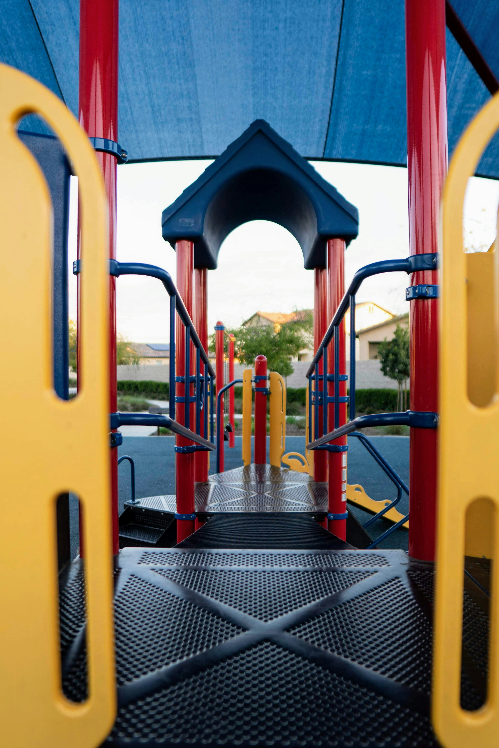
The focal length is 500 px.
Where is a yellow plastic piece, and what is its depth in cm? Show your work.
Pixel: (247, 416)
Edge pixels: (246, 464), (247, 369)
Size in the image = sqrt((247 - 246)^2 + (464 - 369)^2) = 95 px
Physical size ≈ 90.2 cm
Distance from the camera = focal length * physical size / size in the image = 500 * 90.2 / 95 = 474.7 cm
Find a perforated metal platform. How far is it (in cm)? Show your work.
Pixel: (253, 493)
Edge pixels: (139, 500), (326, 488)
Size in the image = sqrt((326 - 139)^2 + (500 - 488)^2) = 187 px
Physical size ≈ 119.9 cm
Distance from the camera = focal length * physical size / size in the image = 500 * 119.9 / 187 = 320.6 cm
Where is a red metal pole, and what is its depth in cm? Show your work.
Pixel: (184, 390)
Edge pixels: (184, 240), (184, 539)
Size in the image = 539 - 240 = 299 px
Physical size ≈ 162.8 cm
Distance from the camera = focal length * physical size / size in the image = 500 * 162.8 / 299 = 272.2 cm
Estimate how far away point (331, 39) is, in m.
3.927
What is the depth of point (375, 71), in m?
4.053
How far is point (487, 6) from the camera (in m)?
3.264
